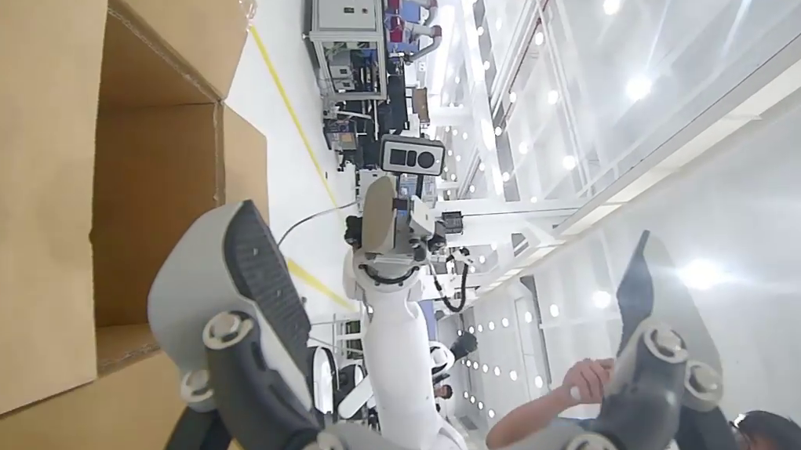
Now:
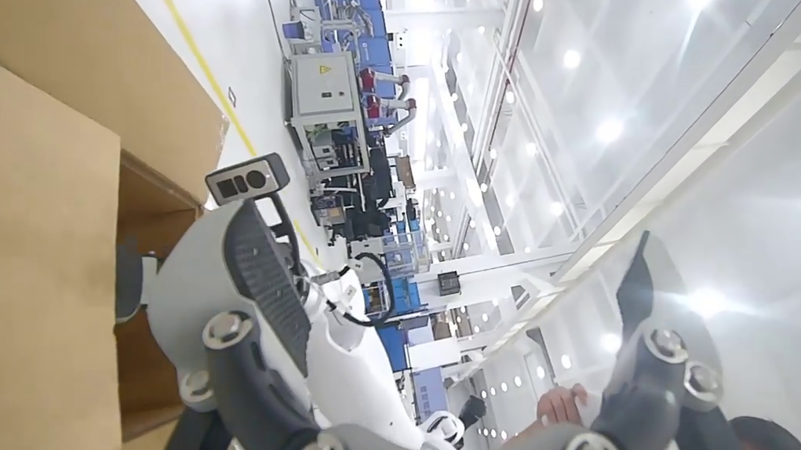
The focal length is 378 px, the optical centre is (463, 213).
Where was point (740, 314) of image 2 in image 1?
[739, 288]
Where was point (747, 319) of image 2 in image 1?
[744, 294]
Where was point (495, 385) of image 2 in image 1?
[483, 323]
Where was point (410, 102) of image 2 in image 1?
[436, 29]
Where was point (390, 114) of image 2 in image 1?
[413, 40]
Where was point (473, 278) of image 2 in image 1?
[476, 220]
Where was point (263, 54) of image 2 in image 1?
out of view
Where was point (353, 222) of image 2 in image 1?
[364, 149]
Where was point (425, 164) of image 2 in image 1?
[441, 99]
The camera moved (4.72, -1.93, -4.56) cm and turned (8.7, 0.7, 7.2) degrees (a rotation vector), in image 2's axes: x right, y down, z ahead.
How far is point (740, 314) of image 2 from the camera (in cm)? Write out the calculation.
In image 1: (739, 288)
Lens distortion: too large to triangulate
Depth by eye ~ 344.8 cm
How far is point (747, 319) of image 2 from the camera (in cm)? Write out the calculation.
In image 1: (744, 294)
Lens distortion: too large to triangulate
Depth by eye ~ 338.0 cm
